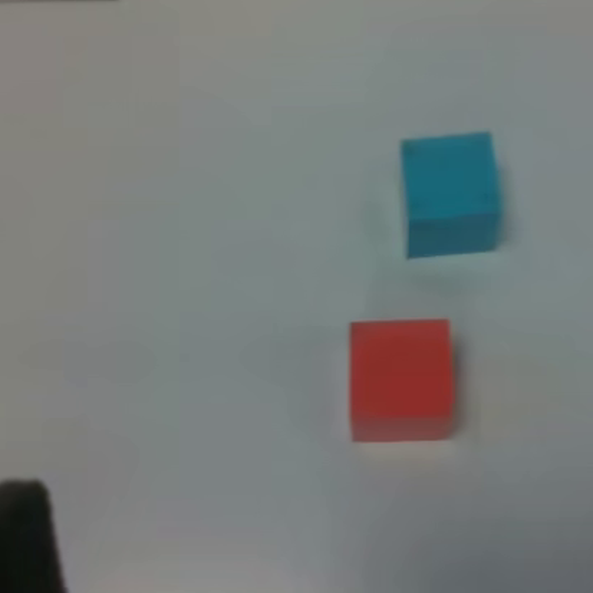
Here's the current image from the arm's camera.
Question: depth from camera for the cyan-blue cube
Answer: That's 0.37 metres.

Question: Does the cyan-blue cube sit on the left-hand side of the gripper in this picture?
Answer: No

